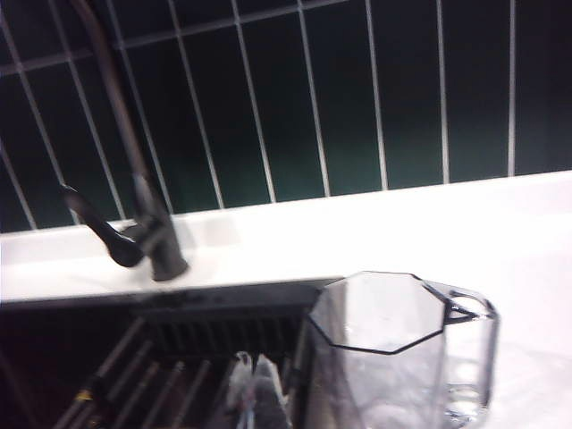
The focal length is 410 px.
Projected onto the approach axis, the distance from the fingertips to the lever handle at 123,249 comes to 30.2 cm.
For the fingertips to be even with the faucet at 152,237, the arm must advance 33.5 cm.
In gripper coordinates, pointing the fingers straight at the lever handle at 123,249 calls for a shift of 18.5 cm to the left and 19.2 cm down.
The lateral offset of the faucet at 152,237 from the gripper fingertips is 16.4 cm to the left.
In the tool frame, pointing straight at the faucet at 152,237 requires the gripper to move down.
